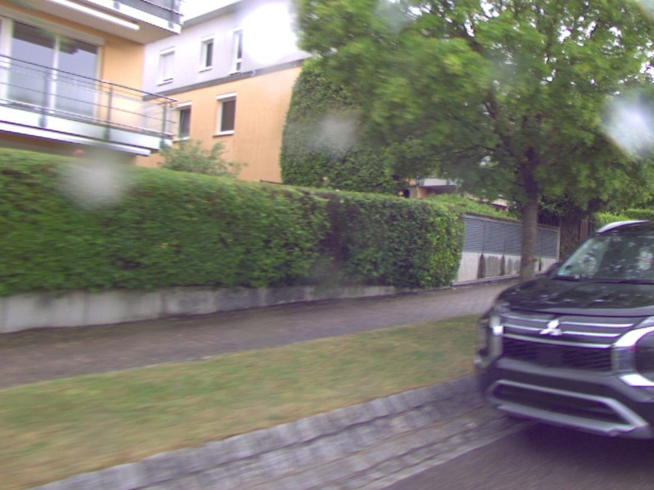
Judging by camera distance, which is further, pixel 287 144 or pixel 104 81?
pixel 287 144

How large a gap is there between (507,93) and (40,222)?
594cm

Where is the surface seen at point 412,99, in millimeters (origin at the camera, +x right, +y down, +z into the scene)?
(826, -1342, 5676)

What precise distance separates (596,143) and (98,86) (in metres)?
12.8

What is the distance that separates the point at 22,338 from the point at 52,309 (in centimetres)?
71

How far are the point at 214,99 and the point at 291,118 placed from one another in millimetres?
6128

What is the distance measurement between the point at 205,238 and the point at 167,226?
0.65m

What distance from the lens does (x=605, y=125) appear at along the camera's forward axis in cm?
619

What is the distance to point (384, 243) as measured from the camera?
12056 mm

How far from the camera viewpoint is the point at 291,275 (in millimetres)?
11039

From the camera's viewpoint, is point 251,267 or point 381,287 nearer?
point 251,267

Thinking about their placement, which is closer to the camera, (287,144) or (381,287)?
(381,287)

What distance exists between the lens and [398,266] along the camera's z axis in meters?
13.0

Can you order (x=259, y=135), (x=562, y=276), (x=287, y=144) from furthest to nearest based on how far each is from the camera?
(x=259, y=135)
(x=287, y=144)
(x=562, y=276)

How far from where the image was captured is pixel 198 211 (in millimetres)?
9365

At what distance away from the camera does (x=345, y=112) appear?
7.77m

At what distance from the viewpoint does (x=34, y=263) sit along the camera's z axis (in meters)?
8.13

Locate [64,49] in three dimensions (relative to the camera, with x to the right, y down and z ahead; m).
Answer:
(-1.77, -1.29, 4.31)

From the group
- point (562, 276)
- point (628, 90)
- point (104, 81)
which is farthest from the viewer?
point (104, 81)

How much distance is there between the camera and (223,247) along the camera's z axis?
9739mm

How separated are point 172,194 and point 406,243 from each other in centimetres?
537

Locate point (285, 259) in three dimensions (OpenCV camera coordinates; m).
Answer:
(-0.69, 0.25, 10.75)

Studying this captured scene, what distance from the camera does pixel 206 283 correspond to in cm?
992
